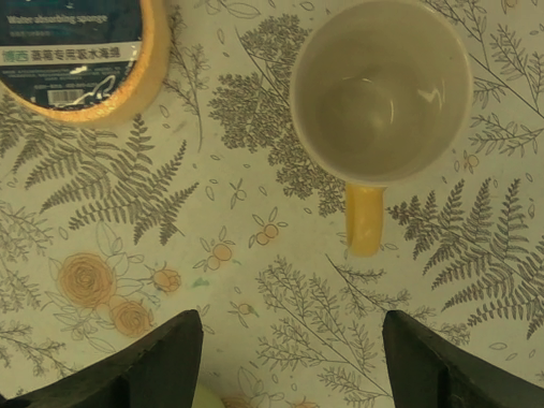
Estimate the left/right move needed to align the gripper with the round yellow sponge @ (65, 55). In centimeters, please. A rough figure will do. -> Left by 13 centimeters.
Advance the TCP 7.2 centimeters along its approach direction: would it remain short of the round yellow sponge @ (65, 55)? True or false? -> True.
